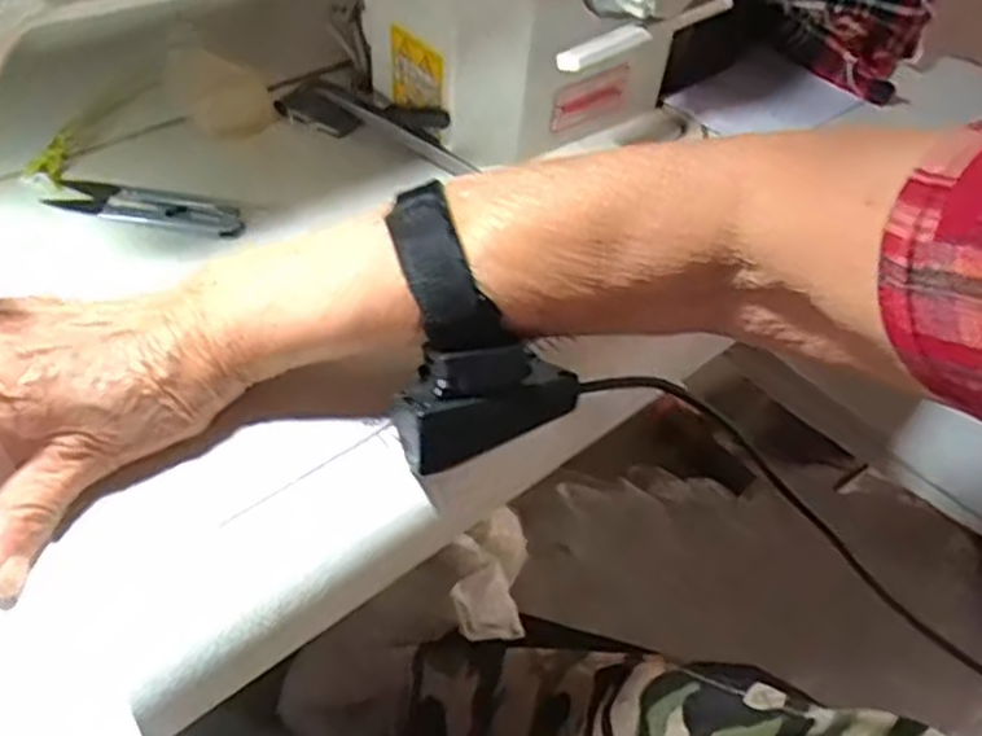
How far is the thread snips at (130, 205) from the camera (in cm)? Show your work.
Endpoints: (41, 198), (242, 231)
Actual size ≈ 10.0 cm
Size in pixels = √((242 - 41)² + (231 - 198)²) = 204 px
Focal length ≈ 840 px
Distance = focal length × actual size / size in pixels = 840 × 10.0 / 204 = 41.2 cm
